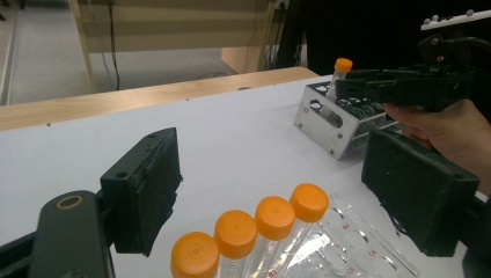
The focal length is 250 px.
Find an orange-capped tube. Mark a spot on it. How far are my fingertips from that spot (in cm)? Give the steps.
Where the fingertips would meet: pixel (267, 143), depth ≈ 11.2 cm
Orange-capped tube: pixel (195, 254), depth ≈ 10.7 cm
Forward = object depth - fingertip depth = 10.7 - 11.2 = -0.5 cm
Right of the fingertips ≈ -3.1 cm
Down from the fingertips ≈ 4.7 cm
Total distance = √(forward² + right² + down²) = √((-0.5)² + (-3.1)² + 4.7²) = 5.7 cm
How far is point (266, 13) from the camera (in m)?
1.713
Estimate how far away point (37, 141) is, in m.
0.305
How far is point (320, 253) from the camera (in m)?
0.173
